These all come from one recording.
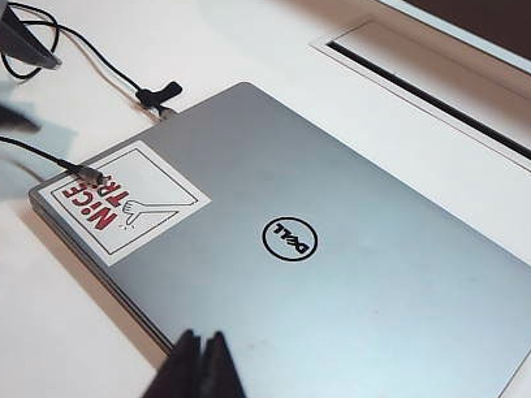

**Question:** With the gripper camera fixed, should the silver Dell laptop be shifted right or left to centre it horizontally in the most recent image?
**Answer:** left

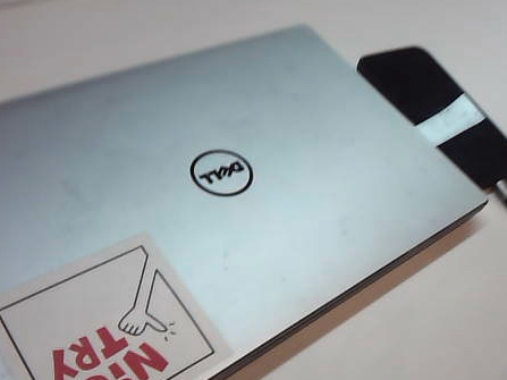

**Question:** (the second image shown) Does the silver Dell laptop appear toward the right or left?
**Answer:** left

